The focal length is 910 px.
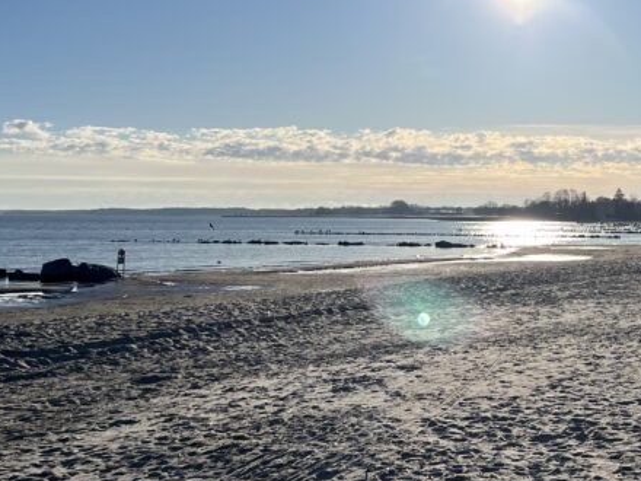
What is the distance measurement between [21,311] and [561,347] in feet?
63.3

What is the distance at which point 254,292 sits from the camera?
120 ft

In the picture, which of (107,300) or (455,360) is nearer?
(455,360)

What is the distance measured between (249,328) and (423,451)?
1381 cm

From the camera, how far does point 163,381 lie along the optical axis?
16.3m

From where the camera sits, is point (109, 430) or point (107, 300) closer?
point (109, 430)

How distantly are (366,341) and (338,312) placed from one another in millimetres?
6768

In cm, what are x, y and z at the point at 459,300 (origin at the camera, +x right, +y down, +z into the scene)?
(459, 200, 2985)

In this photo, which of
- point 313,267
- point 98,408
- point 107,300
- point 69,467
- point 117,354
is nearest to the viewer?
point 69,467

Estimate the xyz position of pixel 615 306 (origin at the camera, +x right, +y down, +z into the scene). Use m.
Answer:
(8.33, 1.93, 25.14)

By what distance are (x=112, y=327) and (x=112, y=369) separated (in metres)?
6.59

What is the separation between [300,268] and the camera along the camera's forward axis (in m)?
55.9

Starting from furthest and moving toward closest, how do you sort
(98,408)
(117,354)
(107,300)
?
(107,300) > (117,354) > (98,408)

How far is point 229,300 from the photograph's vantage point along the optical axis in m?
31.5

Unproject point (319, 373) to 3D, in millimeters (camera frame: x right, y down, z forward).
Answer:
(42, 2252, 15996)

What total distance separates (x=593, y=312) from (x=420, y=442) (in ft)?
48.0

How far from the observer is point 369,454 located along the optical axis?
1018cm

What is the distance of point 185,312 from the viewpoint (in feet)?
90.0

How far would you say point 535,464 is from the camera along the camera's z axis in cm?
927

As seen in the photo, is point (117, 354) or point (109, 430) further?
point (117, 354)

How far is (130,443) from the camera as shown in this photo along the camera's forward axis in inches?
452

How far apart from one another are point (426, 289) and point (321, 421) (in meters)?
23.5

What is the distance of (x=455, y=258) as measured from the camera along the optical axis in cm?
6660
